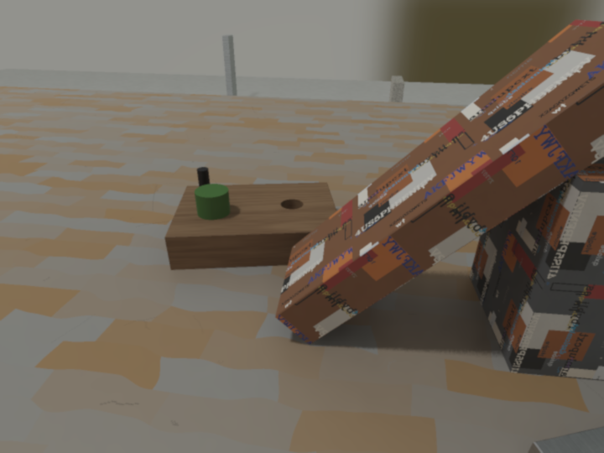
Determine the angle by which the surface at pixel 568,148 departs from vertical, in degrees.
0°

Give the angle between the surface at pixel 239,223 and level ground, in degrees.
0°

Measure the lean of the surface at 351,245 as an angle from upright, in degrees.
45°

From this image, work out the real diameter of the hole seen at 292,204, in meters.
0.016 m

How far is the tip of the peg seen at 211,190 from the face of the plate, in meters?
0.016 m

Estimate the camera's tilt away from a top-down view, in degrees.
61°

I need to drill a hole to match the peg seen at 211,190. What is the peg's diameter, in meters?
0.022 m

